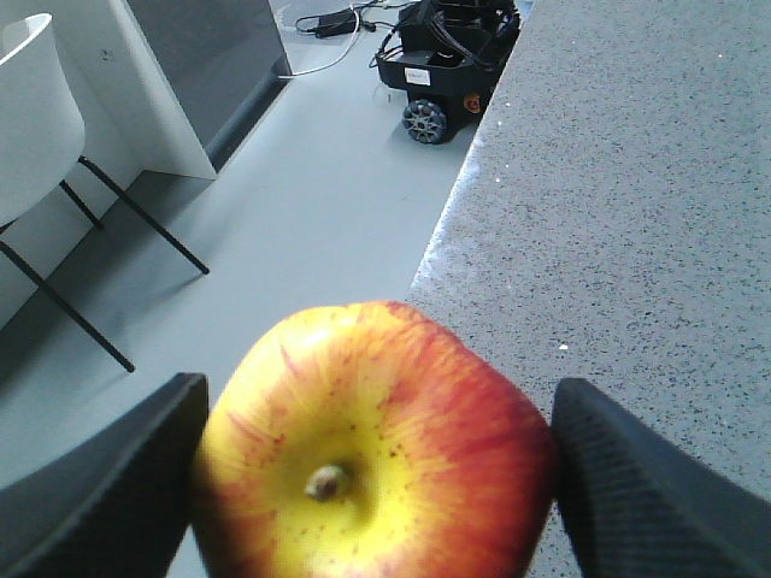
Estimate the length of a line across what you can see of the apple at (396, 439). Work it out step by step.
Real size ≈ 6.2 cm
Opposite edges: (202, 439), (552, 439)
Size in pixels = 552 - 202 = 350 px
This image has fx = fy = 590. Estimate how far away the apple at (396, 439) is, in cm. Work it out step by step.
Depth = focal length * real size / size in pixels = 590 * 6.2 / 350 = 10.5 cm
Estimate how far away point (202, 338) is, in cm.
161.5
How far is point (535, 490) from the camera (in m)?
0.100
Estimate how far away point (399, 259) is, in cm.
166.7
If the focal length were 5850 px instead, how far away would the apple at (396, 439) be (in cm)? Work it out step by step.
Depth = focal length * real size / size in pixels = 5850 * 6.2 / 350 = 103.6 cm
